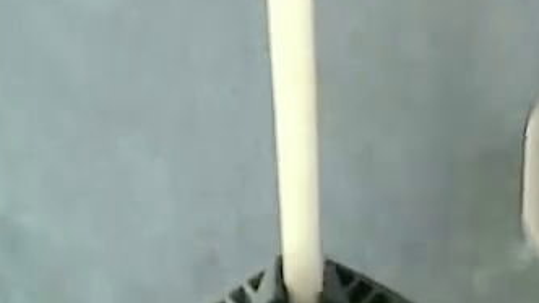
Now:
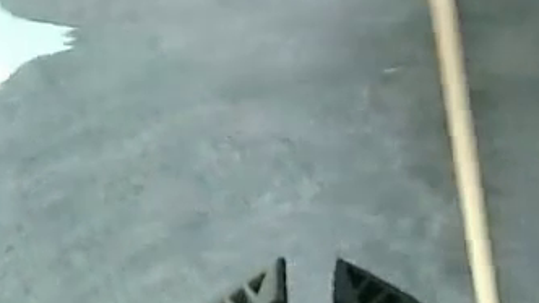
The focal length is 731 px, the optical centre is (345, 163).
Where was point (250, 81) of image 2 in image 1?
out of view
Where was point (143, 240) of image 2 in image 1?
out of view
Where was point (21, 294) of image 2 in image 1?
out of view
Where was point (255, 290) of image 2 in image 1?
on the gripper
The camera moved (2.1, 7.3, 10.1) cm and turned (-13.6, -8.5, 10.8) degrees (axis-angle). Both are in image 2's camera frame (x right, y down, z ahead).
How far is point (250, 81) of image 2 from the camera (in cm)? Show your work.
In image 1: out of view, so can't triangulate
Depth by eye ~ 22.6 cm
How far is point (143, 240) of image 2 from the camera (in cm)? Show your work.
In image 1: out of view, so can't triangulate
Depth by eye ~ 23.0 cm
